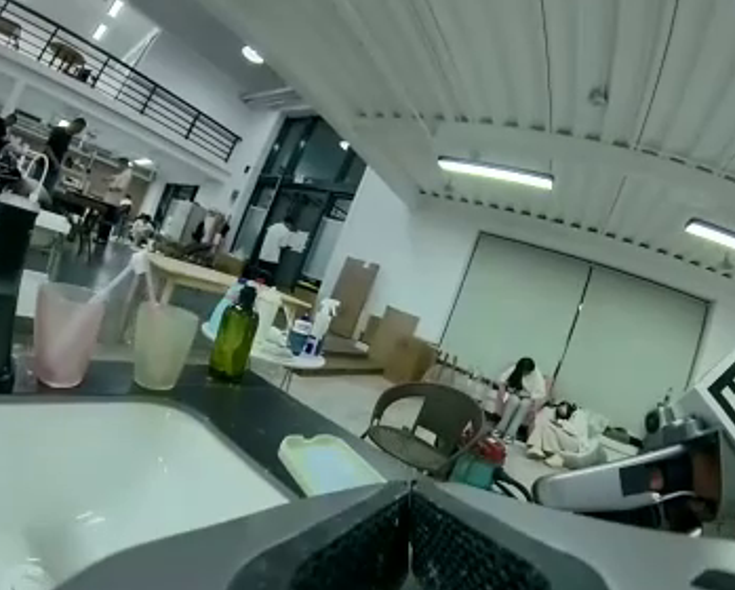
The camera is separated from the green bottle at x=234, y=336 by 0.48 meters.
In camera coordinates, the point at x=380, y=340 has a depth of 4.77 meters.
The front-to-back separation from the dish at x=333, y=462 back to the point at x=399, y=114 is 2.83 meters.
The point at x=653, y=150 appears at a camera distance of 1.83 meters.
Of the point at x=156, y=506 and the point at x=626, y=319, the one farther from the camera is the point at x=626, y=319.
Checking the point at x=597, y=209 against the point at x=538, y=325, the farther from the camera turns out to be the point at x=538, y=325.
